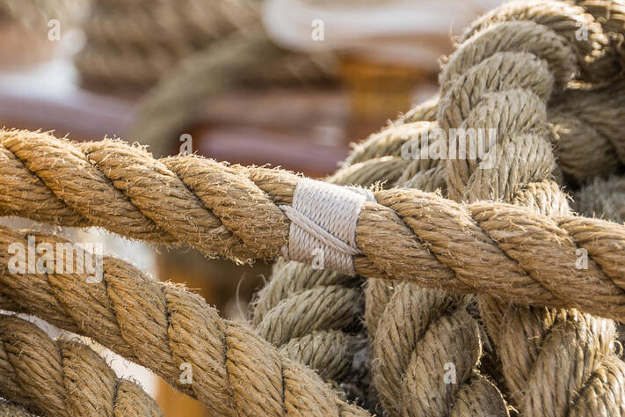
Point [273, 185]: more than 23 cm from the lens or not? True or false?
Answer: true
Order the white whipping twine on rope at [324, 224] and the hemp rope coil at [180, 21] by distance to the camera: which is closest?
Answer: white whipping twine on rope
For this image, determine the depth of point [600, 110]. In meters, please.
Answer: 0.642
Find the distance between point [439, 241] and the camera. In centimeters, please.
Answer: 53.9
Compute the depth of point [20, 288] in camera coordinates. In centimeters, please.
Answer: 57.6
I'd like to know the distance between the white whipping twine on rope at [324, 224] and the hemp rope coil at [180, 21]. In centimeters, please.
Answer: 59.4
